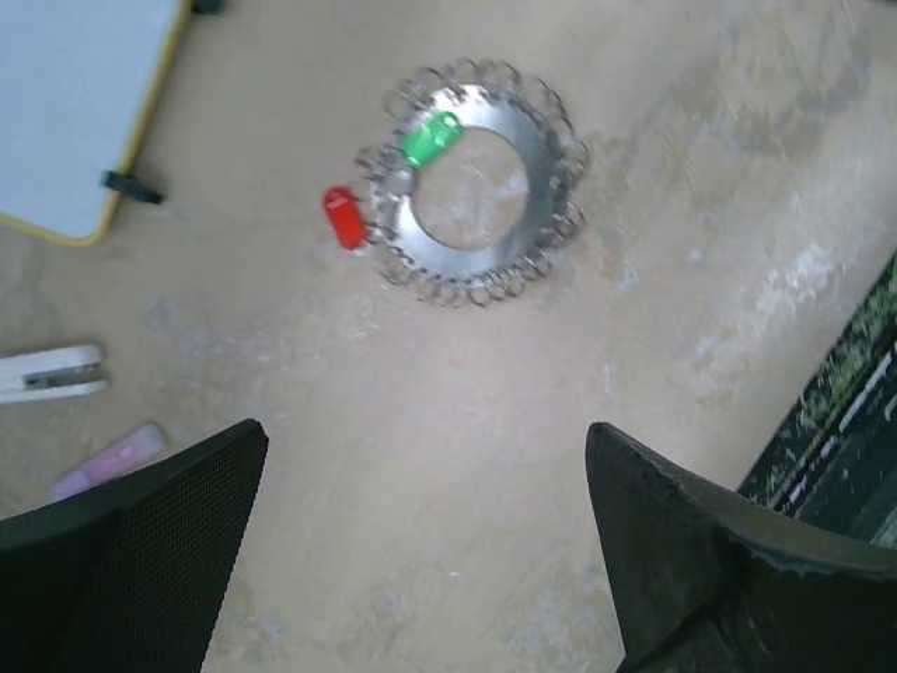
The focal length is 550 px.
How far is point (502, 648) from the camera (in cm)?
43.3
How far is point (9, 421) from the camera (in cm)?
48.8
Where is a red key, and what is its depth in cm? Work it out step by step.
Pixel: (346, 223)
Edges: (332, 189), (358, 246)
Apparent size = √((358 - 332)² + (246 - 189)²) = 63 px
Physical size ≈ 4.7 cm
Depth = focal length × physical size / apparent size = 550 × 4.7 / 63 = 41.0 cm
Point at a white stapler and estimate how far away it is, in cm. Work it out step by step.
Pixel: (63, 372)
Edges: (47, 351), (55, 398)
Apparent size = √((55 - 47)² + (398 - 351)²) = 48 px
Physical size ≈ 3.9 cm
Depth = focal length × physical size / apparent size = 550 × 3.9 / 48 = 44.7 cm
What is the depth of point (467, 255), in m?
0.397
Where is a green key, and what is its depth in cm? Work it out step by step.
Pixel: (440, 129)
Edges: (405, 157), (457, 117)
Apparent size = √((457 - 405)² + (157 - 117)²) = 66 px
Physical size ≈ 4.6 cm
Depth = focal length × physical size / apparent size = 550 × 4.6 / 66 = 38.3 cm
